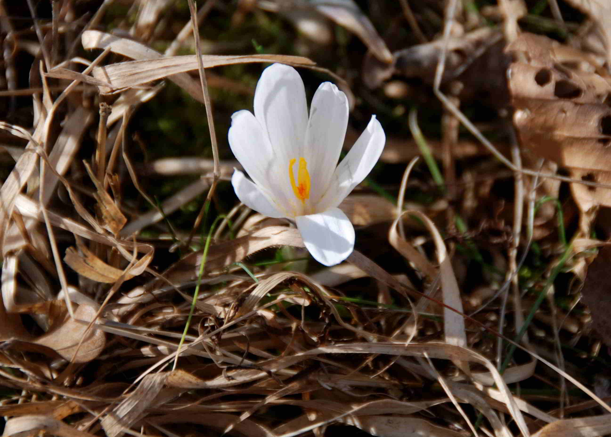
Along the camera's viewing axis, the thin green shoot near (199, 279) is eight inches out.
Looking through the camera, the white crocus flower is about eight inches away.
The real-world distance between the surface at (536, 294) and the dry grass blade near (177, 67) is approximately five inches.
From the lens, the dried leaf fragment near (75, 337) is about eight inches away.
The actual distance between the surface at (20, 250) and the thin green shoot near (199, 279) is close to two inches.
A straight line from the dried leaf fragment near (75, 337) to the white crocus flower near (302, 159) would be three inches long.
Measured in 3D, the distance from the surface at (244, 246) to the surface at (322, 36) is four inches.
